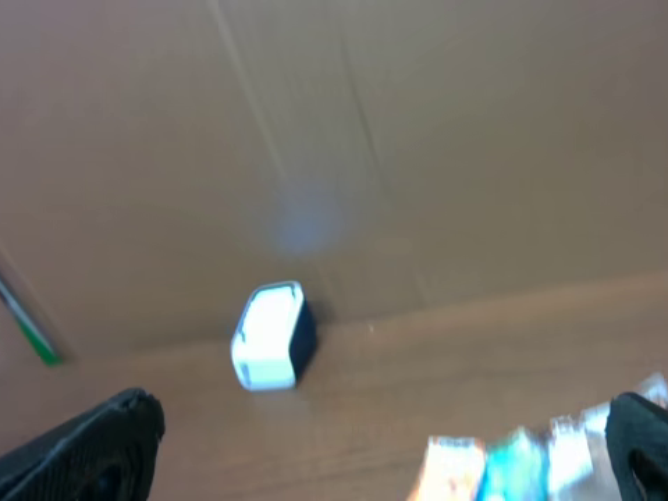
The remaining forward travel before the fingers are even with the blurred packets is 0.174 metres.
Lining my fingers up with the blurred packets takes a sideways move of 0.109 metres right.
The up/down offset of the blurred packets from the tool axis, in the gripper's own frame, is 0.218 metres down.
